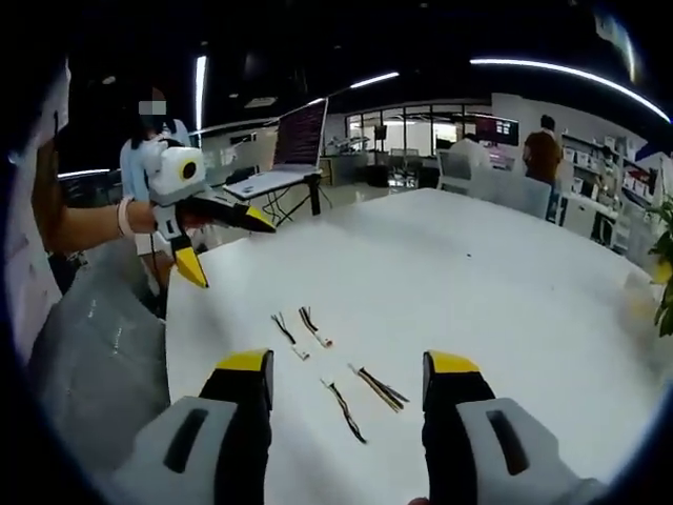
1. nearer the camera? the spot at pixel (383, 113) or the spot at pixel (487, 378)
Between the spot at pixel (383, 113) and the spot at pixel (487, 378), the lens is nearest to the spot at pixel (487, 378).
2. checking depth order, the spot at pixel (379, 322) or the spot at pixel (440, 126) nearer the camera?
For the spot at pixel (379, 322) versus the spot at pixel (440, 126), closer to the camera is the spot at pixel (379, 322).
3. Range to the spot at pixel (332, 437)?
The camera depth at the spot at pixel (332, 437) is 16.0 centimeters.
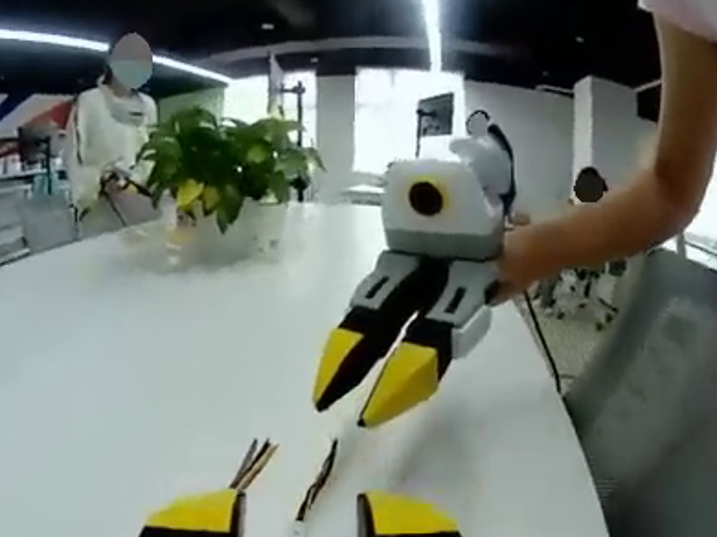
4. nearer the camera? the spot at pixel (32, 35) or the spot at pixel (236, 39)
Between the spot at pixel (32, 35) and the spot at pixel (236, 39), the lens is nearest to the spot at pixel (32, 35).
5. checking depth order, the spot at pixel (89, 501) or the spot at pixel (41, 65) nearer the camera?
For the spot at pixel (89, 501) versus the spot at pixel (41, 65), closer to the camera is the spot at pixel (89, 501).
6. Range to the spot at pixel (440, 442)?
The camera depth at the spot at pixel (440, 442) is 26.7 centimeters.
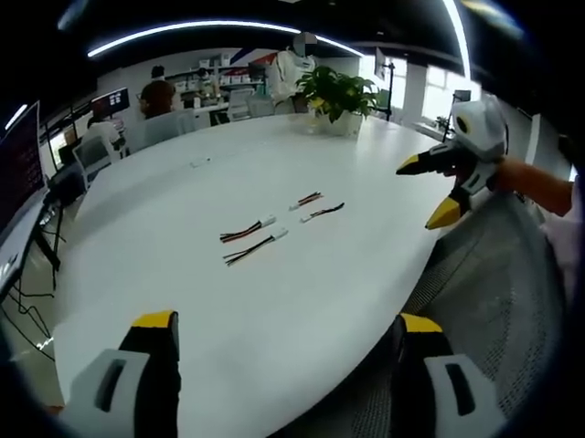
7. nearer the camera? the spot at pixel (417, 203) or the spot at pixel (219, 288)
Between the spot at pixel (417, 203) and the spot at pixel (219, 288), the lens is nearest to the spot at pixel (219, 288).
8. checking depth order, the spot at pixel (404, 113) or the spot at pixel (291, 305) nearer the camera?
For the spot at pixel (404, 113) versus the spot at pixel (291, 305), closer to the camera is the spot at pixel (291, 305).
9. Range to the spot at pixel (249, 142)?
The camera depth at the spot at pixel (249, 142) is 66.8 centimeters.
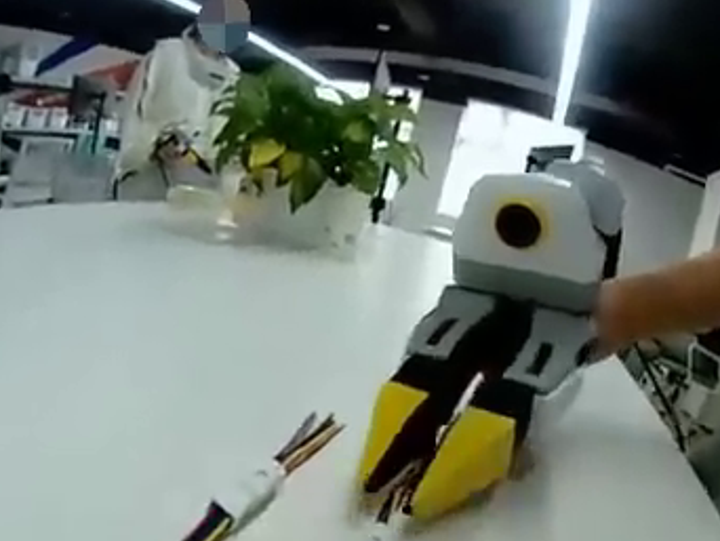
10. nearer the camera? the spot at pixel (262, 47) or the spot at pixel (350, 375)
Between the spot at pixel (262, 47) and the spot at pixel (350, 375), the lens is nearest to the spot at pixel (350, 375).
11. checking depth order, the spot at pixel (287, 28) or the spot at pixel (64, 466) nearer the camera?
For the spot at pixel (287, 28) versus the spot at pixel (64, 466), closer to the camera is the spot at pixel (64, 466).
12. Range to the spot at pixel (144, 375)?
The camera depth at the spot at pixel (144, 375) is 22.0 centimeters.
